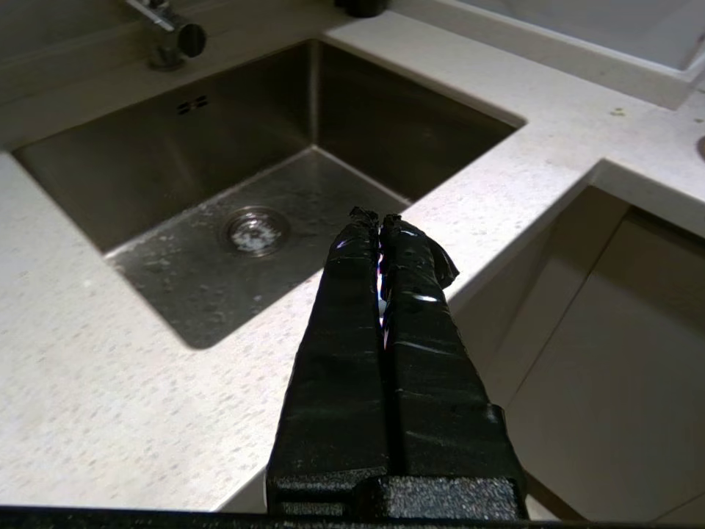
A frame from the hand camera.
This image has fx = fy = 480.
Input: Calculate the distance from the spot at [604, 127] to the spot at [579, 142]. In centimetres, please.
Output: 5.4 cm
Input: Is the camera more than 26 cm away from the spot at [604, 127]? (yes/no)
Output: yes
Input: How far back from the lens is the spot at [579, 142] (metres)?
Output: 0.594 m
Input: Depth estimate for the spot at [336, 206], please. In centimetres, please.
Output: 80.6 cm
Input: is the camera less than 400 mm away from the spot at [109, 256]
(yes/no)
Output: no
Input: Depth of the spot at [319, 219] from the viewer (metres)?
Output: 0.785 m
